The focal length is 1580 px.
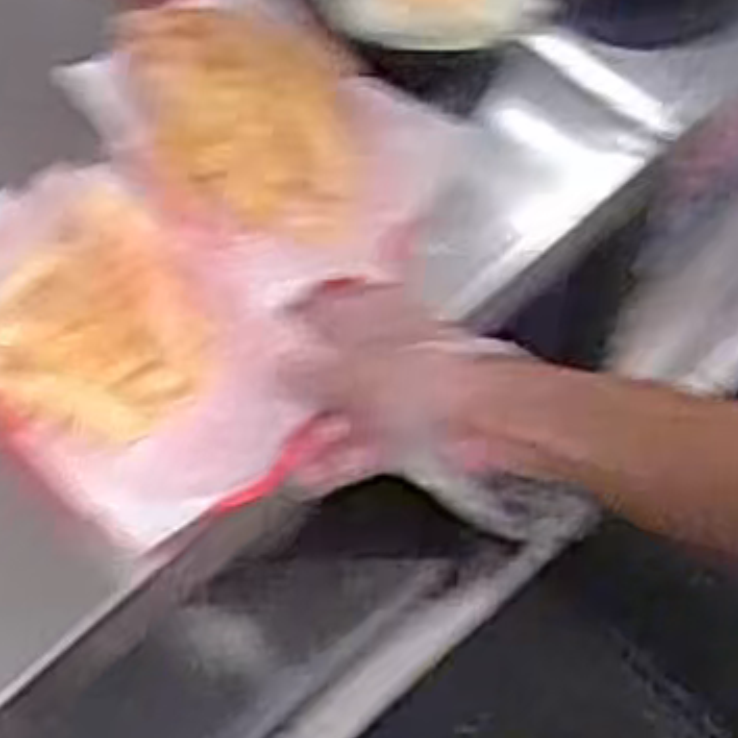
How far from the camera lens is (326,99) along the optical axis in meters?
0.908

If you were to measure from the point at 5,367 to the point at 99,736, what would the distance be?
64.5 cm

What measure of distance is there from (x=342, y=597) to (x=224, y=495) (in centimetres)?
72.4

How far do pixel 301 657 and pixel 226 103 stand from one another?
72.9cm

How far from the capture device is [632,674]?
62.72 inches

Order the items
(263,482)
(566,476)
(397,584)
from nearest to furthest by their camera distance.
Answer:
1. (566,476)
2. (263,482)
3. (397,584)

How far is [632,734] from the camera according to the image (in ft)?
5.198

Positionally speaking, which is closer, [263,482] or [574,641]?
[263,482]

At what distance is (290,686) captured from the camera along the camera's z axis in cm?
149.5

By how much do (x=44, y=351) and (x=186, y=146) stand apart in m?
0.146

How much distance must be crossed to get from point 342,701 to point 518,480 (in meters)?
0.850

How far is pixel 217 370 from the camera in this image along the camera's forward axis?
0.848 meters

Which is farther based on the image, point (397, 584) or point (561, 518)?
point (397, 584)

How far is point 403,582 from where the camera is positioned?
152.8 cm

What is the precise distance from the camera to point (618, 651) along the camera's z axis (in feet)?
5.248

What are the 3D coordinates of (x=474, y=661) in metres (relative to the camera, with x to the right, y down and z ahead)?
(0.106, 0.293, 1.598)

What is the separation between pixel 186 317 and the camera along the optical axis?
856 mm

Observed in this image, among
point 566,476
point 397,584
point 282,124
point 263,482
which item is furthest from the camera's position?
point 397,584

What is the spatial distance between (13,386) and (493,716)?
2.935 feet

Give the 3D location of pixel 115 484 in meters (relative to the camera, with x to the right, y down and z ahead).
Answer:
(-0.127, 0.058, 0.799)

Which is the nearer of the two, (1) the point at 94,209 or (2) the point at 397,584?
(1) the point at 94,209

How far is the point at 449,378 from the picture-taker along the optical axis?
0.727 m

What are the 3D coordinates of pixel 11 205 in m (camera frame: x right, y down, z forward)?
(-0.191, -0.087, 0.842)
